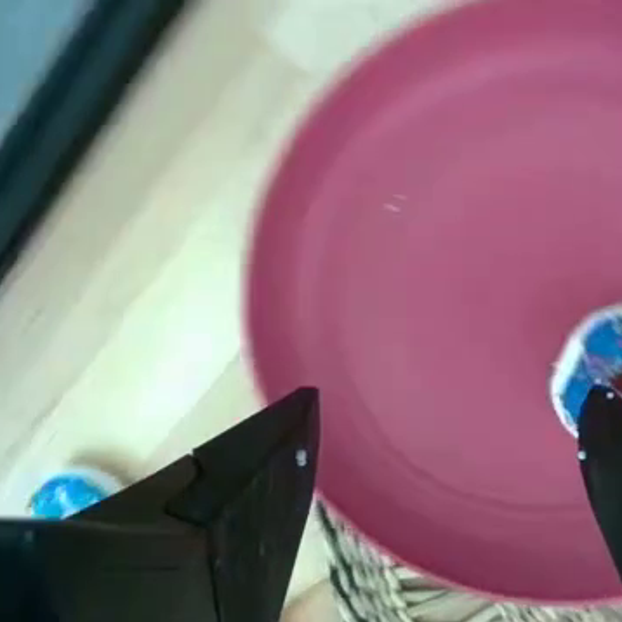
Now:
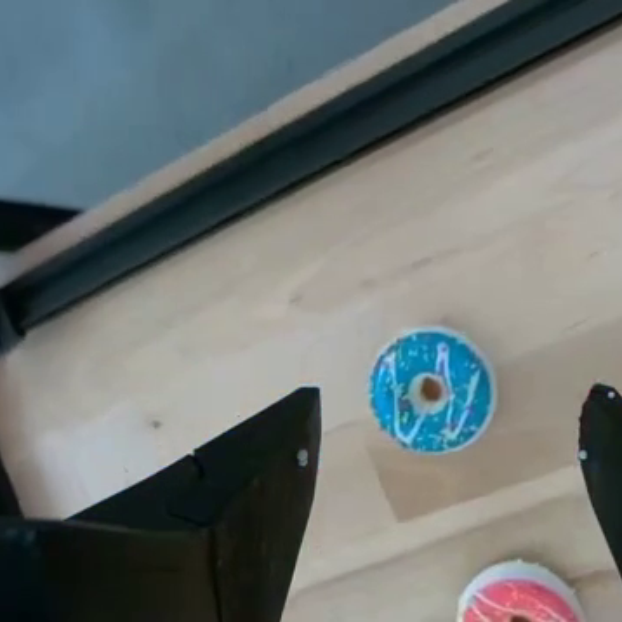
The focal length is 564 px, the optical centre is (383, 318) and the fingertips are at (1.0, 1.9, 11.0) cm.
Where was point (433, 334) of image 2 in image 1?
[54, 480]
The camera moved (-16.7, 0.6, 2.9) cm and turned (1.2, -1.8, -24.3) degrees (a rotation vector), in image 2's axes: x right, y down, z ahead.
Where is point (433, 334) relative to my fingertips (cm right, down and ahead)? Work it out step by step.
Match in image 1: (54, 480)
Lens distortion: small
Corrected for the turn = (54, 480) rotated by (-1.2, 1.8, 24.3) degrees = (37, 345)
Parallax in x = 37 - 433 = -396 px
Pixels from centre = 37 - 383 = -346 px
Depth = (focal length * move right - pixels from centre * move ahead) / parallax = (564 * (-16.7) - (-346) * 2.9) / (-396) = (-9418.8 - (-1003.4)) / (-396) = -8415.4 / (-396) = 21.3 cm
Right of the camera = (x - centre x) * depth / focal length = (433 - 383) * 21.3 / 564 = 1.9 cm
Down from the camera = (y - centre y) * depth / focal length = (334 - 318) * 21.3 / 564 = 0.6 cm
Offset = (right, down, depth) - fingertips = (1.9, 0.6, 21.3) - (1.0, 1.9, 11.0) = (0.9, -1.3, 10.3) cm
Would the fingertips close on that exact spot? no
